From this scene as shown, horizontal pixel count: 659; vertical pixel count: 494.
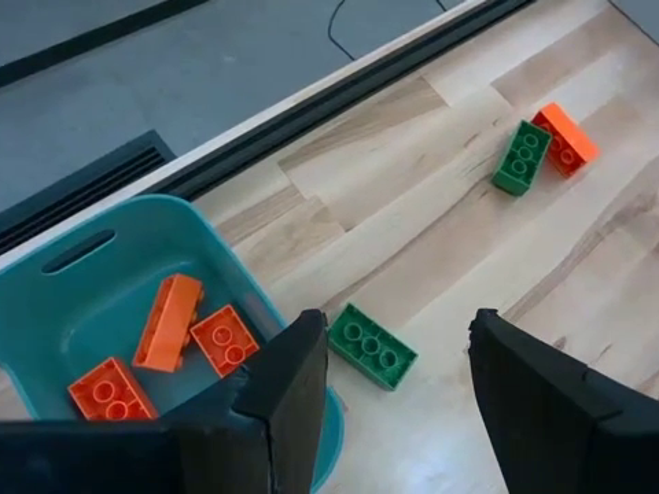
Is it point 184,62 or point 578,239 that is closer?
point 578,239

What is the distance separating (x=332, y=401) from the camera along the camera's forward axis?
253 mm

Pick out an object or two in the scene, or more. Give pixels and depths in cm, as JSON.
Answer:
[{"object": "teal plastic bin", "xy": [80, 297], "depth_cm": 31.8}]

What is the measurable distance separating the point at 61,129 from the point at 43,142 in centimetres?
5.9

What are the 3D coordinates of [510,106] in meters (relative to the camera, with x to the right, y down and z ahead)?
(0.179, -0.139, 0.428)

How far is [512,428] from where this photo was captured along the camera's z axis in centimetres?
7.9

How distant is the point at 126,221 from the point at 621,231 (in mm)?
407

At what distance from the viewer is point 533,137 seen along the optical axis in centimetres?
39.0

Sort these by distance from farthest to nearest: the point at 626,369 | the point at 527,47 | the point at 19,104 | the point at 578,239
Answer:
the point at 19,104 → the point at 527,47 → the point at 578,239 → the point at 626,369

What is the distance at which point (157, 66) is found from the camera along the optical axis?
1.432 m

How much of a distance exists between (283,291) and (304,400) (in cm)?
27.3

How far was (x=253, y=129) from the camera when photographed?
0.381 m

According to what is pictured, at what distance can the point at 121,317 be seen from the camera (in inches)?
13.11

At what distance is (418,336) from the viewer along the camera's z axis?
344mm

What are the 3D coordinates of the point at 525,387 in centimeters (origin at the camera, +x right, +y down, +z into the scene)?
(3.4, 2.4, 7.4)

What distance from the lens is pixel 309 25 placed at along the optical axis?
153.2 cm

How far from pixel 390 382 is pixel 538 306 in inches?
5.72

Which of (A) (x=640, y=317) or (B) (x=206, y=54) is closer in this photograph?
(A) (x=640, y=317)
